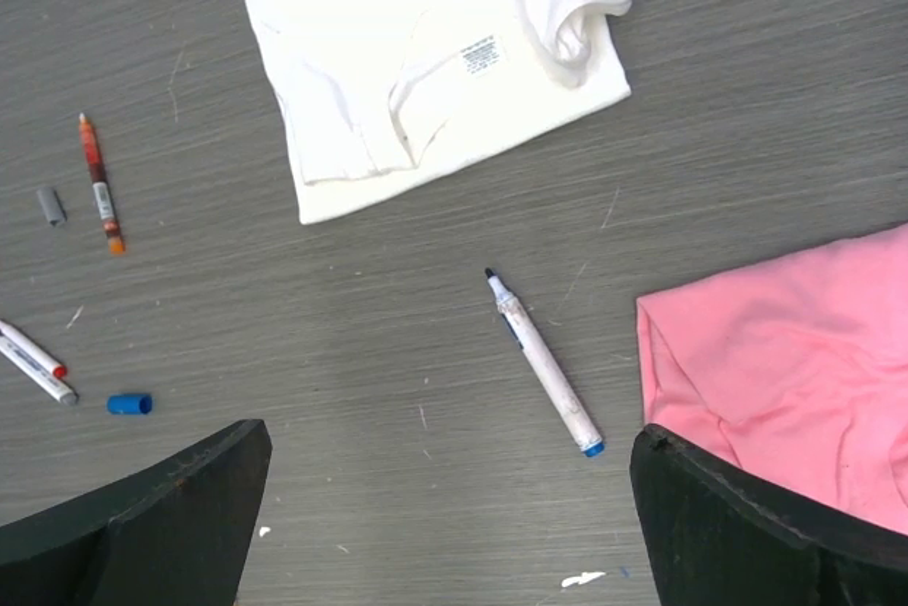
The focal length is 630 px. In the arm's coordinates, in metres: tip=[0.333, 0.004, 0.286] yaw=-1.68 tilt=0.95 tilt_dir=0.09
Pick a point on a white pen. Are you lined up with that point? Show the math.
White pen: pixel (586, 437)
Going straight down, the gripper lands at: (558, 407)
Offset right in the picture ≈ 0.017 m
Offset up in the picture ≈ -0.019 m
Picture right, in the arm's axes = (cos(yaw), sin(yaw)) = (cos(-1.68), sin(-1.68)) = (-0.109, -0.994)
Picture up, in the arm's axes = (-sin(yaw), cos(yaw)) = (0.994, -0.109)
Move = offset right × picture right + offset up × picture up = 0.017 × (-0.109, -0.994) + (-0.019) × (0.994, -0.109) = (-0.021, -0.015) m
New position = tip + move = (0.333, 0.004) + (-0.021, -0.015) = (0.312, -0.011) m
Length of the move = √((-0.021)² + (-0.015)²) = 0.026 m
Lined up (within 0.02 m)? 0.026 ≥ 0.02, so no
